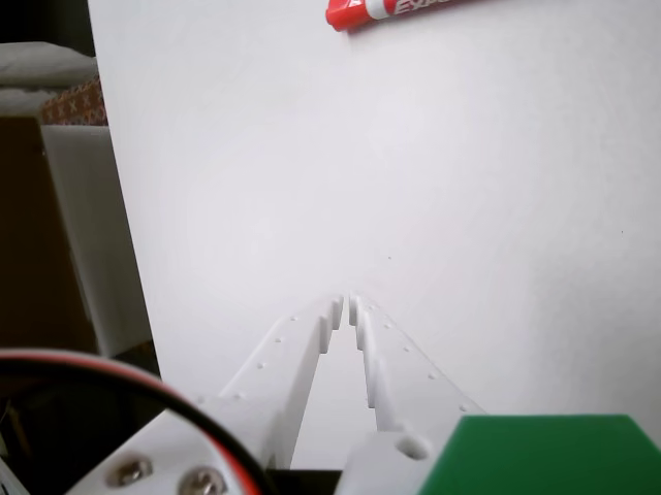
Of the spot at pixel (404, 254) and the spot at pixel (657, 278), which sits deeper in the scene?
spot at pixel (404, 254)
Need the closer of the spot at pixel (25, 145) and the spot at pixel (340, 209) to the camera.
spot at pixel (340, 209)
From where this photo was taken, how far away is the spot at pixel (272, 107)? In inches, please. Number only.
9.8
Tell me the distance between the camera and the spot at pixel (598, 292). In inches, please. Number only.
6.8
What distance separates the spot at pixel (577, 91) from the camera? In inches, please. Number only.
6.2
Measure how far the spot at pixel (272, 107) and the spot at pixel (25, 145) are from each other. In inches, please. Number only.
24.2
